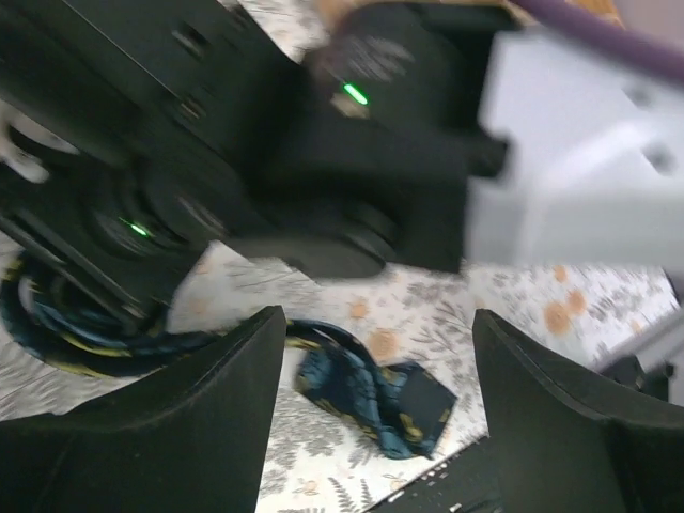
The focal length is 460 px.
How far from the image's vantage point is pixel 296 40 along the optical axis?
1.495 ft

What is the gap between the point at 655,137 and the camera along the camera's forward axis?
0.10 meters

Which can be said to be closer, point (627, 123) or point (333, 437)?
point (627, 123)

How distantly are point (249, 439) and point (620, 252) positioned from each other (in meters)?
0.11

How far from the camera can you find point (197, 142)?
5.54 inches

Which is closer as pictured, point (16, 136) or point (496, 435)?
point (496, 435)

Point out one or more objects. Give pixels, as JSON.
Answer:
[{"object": "tie", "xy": [392, 395]}]

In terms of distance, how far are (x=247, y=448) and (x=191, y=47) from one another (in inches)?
4.44

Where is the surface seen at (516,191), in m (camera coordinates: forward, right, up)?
(0.110, 0.043, 0.016)

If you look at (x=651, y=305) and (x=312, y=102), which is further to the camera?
(x=651, y=305)

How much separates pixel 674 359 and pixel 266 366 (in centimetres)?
62.6

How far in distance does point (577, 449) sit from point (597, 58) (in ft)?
0.33

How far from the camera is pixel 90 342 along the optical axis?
10.94 inches

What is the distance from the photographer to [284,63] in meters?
0.17

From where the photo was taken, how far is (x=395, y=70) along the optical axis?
127 millimetres

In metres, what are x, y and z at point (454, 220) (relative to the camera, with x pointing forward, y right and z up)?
(0.123, 0.031, 0.010)

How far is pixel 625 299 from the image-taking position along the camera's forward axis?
544mm

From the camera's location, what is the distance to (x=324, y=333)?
13.66 inches
